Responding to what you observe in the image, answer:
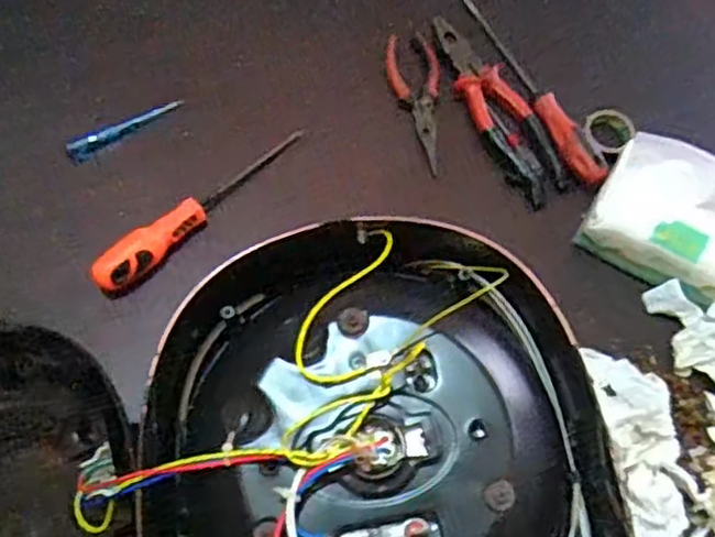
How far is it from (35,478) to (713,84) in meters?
0.781

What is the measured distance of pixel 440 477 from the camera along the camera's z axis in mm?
374

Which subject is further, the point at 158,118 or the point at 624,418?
the point at 158,118

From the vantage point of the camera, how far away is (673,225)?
1.907 feet

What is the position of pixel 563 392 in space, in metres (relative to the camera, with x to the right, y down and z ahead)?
(0.141, 0.085, 0.499)

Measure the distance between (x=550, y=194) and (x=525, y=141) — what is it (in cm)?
5.4

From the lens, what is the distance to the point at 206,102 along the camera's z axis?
2.316 feet

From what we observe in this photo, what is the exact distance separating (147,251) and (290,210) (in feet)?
0.429

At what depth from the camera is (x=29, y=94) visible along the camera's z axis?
2.223ft

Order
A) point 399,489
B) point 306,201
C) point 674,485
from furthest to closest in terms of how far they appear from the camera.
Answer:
point 306,201 > point 674,485 > point 399,489

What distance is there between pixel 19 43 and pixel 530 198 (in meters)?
0.493

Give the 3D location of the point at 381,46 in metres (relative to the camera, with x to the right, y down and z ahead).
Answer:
(0.024, -0.222, 0.728)

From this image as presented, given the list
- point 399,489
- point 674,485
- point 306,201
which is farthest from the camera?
point 306,201

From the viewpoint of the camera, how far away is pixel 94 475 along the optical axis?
0.457 meters

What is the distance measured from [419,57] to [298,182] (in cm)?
17.9

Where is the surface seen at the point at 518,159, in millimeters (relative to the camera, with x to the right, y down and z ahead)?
(147, -100, 666)

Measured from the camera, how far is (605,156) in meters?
0.652

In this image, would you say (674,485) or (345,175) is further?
(345,175)

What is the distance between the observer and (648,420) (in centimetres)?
56.2

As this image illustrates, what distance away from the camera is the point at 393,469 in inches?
14.70

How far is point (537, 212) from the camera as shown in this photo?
2.226ft

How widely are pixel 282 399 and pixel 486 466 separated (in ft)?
0.371

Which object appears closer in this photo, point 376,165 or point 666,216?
point 666,216
